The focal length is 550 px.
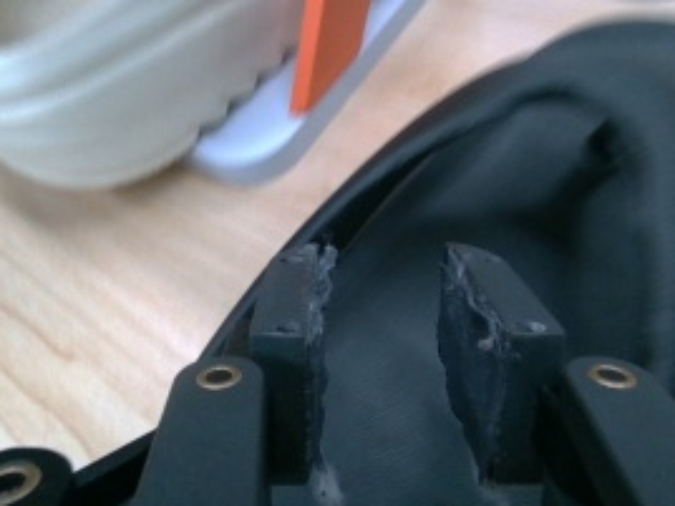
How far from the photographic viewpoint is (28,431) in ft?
0.55

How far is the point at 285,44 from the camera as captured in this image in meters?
0.21

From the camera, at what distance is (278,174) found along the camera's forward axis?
0.20 metres

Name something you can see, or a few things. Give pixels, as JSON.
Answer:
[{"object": "black slipper", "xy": [666, 247]}]

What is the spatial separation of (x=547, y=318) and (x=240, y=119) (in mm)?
155

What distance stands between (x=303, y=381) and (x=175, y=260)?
0.13m

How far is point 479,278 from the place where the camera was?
88 millimetres

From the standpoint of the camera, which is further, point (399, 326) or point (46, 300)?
point (46, 300)

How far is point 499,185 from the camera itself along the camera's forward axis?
0.17 metres

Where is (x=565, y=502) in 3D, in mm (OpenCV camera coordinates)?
(28, 30, 66)

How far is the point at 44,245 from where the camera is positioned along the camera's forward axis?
0.20m

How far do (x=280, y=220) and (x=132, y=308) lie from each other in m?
0.06

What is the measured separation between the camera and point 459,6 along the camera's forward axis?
23.2cm

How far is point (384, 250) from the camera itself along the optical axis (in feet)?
0.57

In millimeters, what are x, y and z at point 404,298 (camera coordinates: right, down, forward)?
(20, 14, 165)

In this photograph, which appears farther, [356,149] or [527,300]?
[356,149]

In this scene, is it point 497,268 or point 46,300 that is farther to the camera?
point 46,300

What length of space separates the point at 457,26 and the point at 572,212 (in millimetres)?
105
